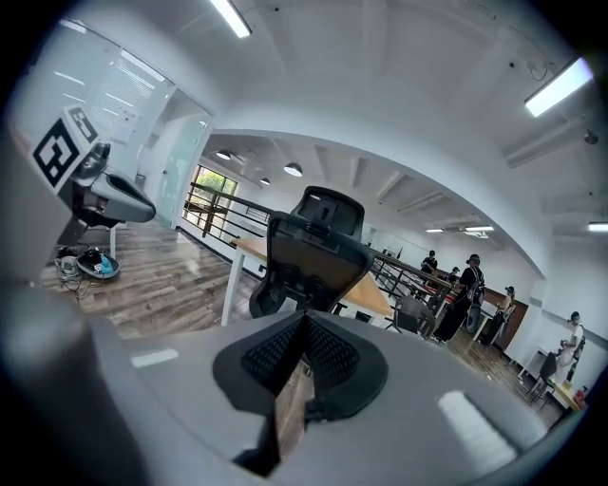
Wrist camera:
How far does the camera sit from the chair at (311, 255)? The chair at (311, 255) sits about 67.4 cm away.
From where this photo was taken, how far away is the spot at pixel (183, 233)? It's roughly 228.2 cm from the lens.
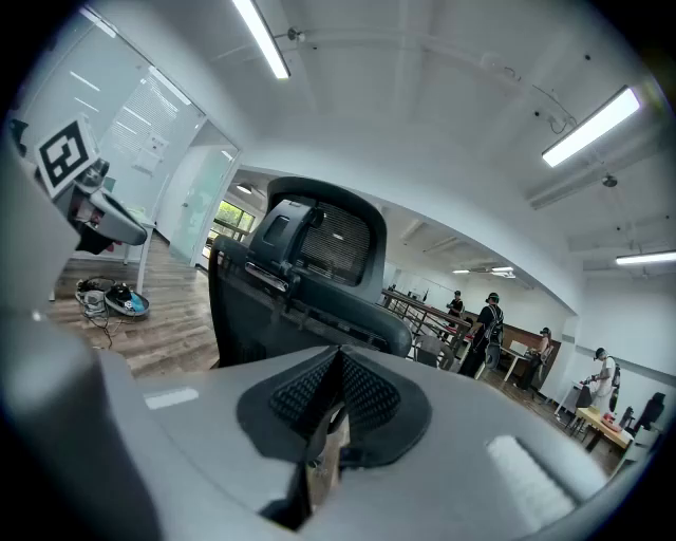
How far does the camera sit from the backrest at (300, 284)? The backrest at (300, 284) sits about 25.7 cm away.
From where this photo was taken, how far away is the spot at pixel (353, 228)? It's roughly 28.4 cm from the lens.
